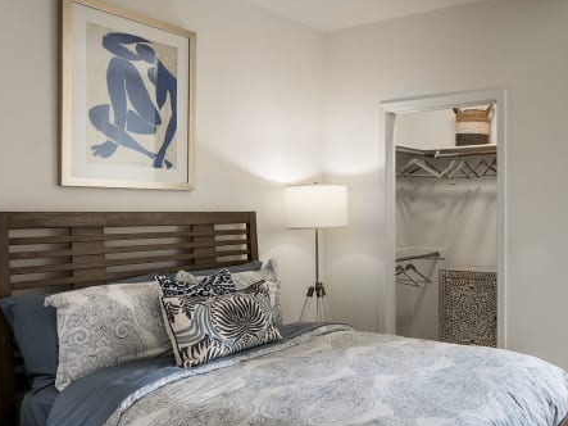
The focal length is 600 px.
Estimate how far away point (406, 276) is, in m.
5.258
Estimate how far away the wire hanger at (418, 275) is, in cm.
525.0
